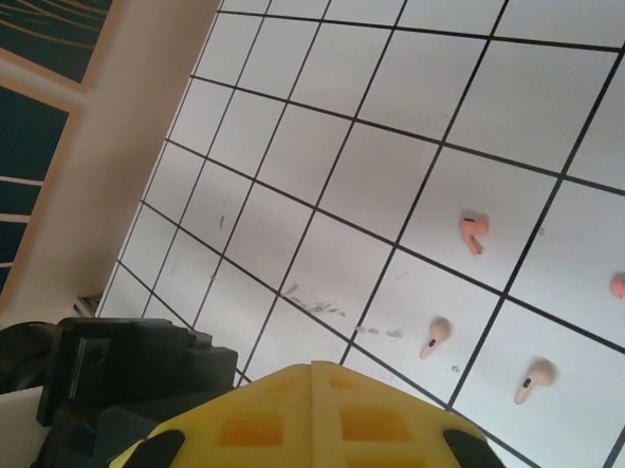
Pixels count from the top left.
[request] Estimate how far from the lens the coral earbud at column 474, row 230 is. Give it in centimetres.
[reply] 34.1 cm
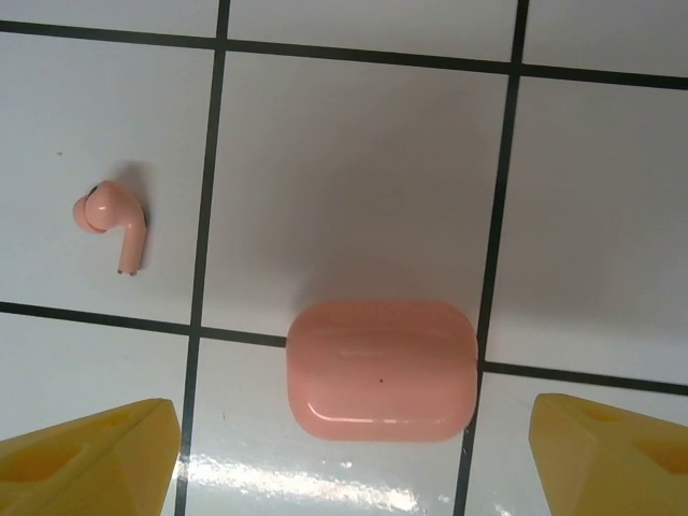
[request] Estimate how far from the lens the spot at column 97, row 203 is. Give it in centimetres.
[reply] 13.7 cm
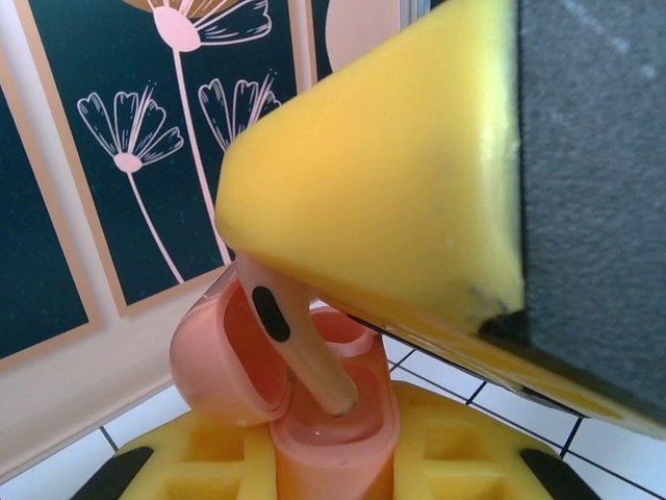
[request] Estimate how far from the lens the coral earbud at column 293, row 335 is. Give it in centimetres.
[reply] 5.9 cm
